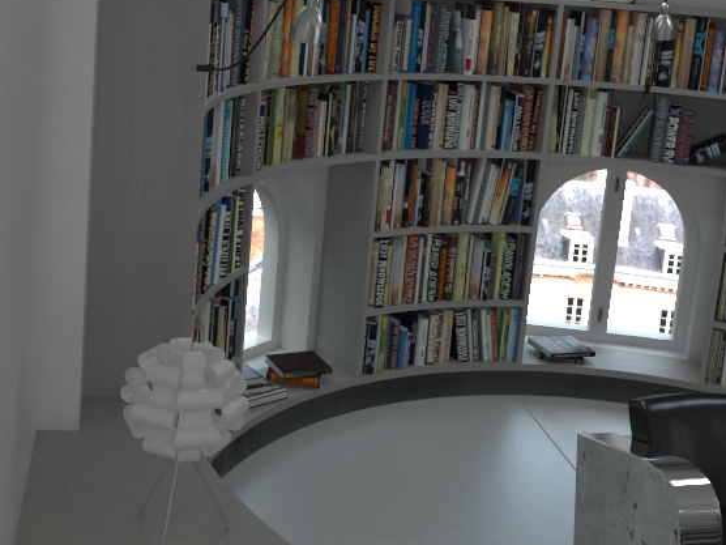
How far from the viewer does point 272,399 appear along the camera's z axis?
532 cm

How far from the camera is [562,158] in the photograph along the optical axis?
583 cm

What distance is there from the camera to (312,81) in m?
4.95

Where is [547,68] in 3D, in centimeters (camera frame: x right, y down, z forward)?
(92, -101, 573)

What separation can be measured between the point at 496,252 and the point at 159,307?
2558mm

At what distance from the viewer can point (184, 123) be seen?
3677 millimetres

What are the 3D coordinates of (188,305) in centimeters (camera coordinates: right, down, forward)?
(-58, 11, 385)

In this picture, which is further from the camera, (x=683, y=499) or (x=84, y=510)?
(x=683, y=499)

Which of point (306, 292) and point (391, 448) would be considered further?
point (306, 292)

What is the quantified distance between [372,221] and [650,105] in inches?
66.6

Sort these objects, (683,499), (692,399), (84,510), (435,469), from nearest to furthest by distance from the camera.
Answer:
(84,510)
(683,499)
(692,399)
(435,469)

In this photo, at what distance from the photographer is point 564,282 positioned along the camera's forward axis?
106ft

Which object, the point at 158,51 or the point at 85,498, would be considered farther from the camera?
the point at 158,51

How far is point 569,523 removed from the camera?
487 centimetres

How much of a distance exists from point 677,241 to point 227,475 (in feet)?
95.6

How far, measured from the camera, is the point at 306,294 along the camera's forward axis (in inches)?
230

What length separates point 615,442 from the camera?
13.9ft

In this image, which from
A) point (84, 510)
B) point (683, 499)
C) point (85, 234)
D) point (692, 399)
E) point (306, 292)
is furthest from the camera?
point (306, 292)

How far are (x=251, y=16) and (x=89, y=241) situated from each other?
1.26 metres

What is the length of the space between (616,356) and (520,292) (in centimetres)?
74

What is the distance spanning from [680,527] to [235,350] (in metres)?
1.97

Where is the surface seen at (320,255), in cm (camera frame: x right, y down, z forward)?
(-21, -9, 580)

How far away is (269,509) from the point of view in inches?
186
